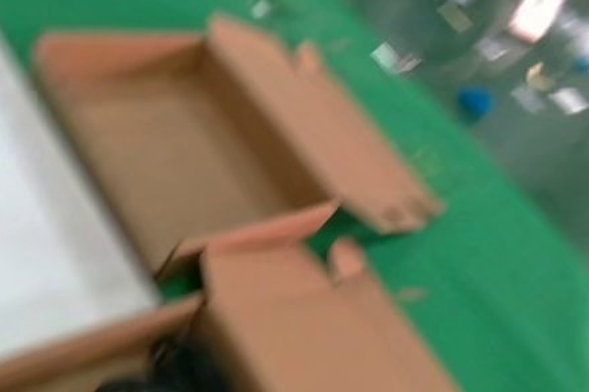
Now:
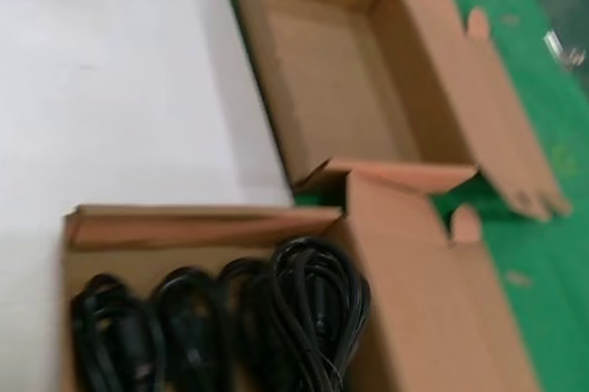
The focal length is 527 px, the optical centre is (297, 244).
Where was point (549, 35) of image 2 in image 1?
[378, 49]
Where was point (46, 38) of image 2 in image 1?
out of view
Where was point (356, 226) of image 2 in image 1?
[224, 305]
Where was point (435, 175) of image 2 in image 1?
[299, 221]
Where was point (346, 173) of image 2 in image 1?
[198, 254]
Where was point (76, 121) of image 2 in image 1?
out of view
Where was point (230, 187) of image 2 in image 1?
[79, 305]
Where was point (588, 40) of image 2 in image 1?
[425, 38]
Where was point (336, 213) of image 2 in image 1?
[195, 303]
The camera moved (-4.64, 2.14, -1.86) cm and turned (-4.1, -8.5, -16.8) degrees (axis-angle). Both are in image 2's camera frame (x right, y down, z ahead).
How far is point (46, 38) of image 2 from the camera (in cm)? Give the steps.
In image 1: out of view, so can't triangulate
Depth ≈ 37.2 cm
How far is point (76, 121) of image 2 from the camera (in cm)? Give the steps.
In image 1: out of view, so can't triangulate
Depth ≈ 35.8 cm
